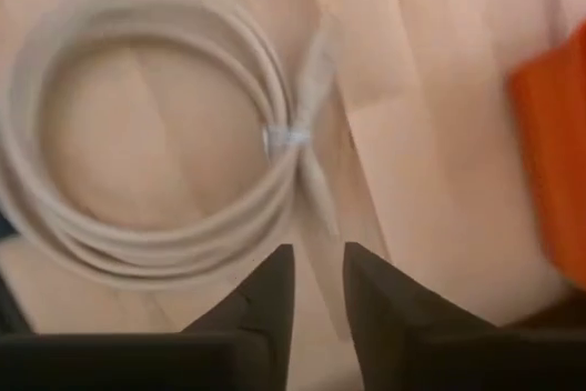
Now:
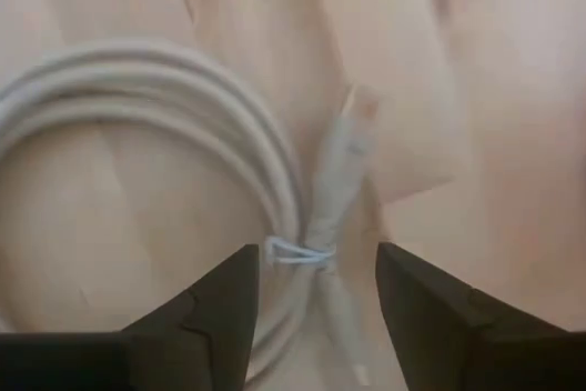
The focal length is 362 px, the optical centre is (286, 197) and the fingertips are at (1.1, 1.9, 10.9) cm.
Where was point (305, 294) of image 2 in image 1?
[292, 169]
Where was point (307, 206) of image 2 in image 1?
[291, 97]
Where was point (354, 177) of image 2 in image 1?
[326, 76]
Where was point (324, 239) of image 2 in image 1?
[305, 124]
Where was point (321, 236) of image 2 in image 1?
[303, 121]
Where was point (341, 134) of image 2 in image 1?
[317, 46]
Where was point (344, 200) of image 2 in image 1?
[320, 96]
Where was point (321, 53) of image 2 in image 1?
out of view
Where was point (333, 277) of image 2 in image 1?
[311, 156]
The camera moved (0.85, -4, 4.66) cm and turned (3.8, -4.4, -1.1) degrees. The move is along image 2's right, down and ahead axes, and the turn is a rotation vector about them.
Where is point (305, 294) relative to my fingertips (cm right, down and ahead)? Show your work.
Same point in image 1: (292, 169)
Lens distortion: small
With the camera's turn undone = (292, 169) rotated by (-3.8, 4.4, 1.1) degrees = (320, 193)
Shift in y = 193 - 294 = -101 px
Pixels from centre = 193 - 197 = -4 px
Depth = (focal length * move down - pixels from centre * move ahead) / shift = (362 * (-4) - (-4) * 4.66) / (-101) = (-1448 - (-18.64)) / (-101) = -1429.36 / (-101) = 14.2 cm
Right of the camera = (x - centre x) * depth / focal length = (305 - 286) * 14.2 / 362 = 0.7 cm
Down from the camera = (y - centre y) * depth / focal length = (294 - 197) * 14.2 / 362 = 3.8 cm
Offset = (right, down, depth) - fingertips = (0.7, 3.8, 14.2) - (1.1, 1.9, 10.9) = (-0.4, 1.9, 3.3) cm
Would the fingertips close on that exact spot? no
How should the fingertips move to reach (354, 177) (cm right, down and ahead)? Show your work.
Same point in image 1: (326, 76)
Lens distortion: small
With the camera's turn undone = (326, 76) rotated by (-3.8, 4.4, 1.1) degrees = (355, 102)
Shift in y = 102 - 177 = -75 px
Pixels from centre = 102 - 197 = -95 px
Depth = (focal length * move down - pixels from centre * move ahead) / shift = (362 * (-4) - (-95) * 4.66) / (-75) = (-1448 - (-442.7)) / (-75) = -1005.3 / (-75) = 13.4 cm
Right of the camera = (x - centre x) * depth / focal length = (354 - 286) * 13.4 / 362 = 2.5 cm
Down from the camera = (y - centre y) * depth / focal length = (177 - 197) * 13.4 / 362 = -0.7 cm
Offset = (right, down, depth) - fingertips = (2.5, -0.7, 13.4) - (1.1, 1.9, 10.9) = (1.4, -2.6, 2.5) cm
Would the fingertips close on that exact spot? no
